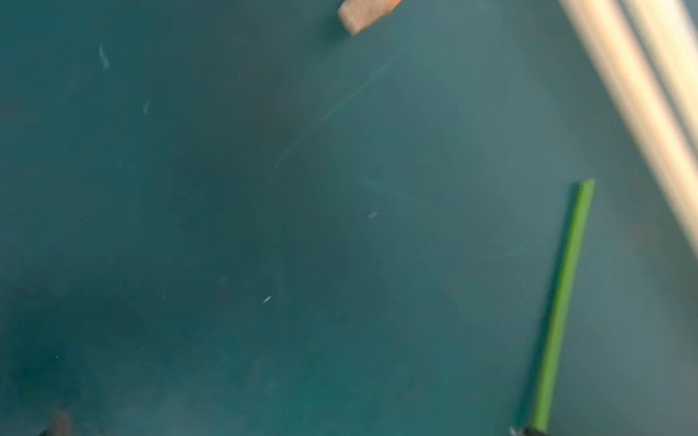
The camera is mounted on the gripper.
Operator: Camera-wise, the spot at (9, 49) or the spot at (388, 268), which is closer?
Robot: The spot at (9, 49).
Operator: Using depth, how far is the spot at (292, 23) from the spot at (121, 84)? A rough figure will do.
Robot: Approximately 7 centimeters.
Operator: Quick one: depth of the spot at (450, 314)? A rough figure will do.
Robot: It's 20 centimeters away.
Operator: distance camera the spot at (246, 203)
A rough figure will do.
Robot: The spot at (246, 203) sits about 15 centimeters away.
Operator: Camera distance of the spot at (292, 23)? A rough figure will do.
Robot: Estimated at 16 centimeters.
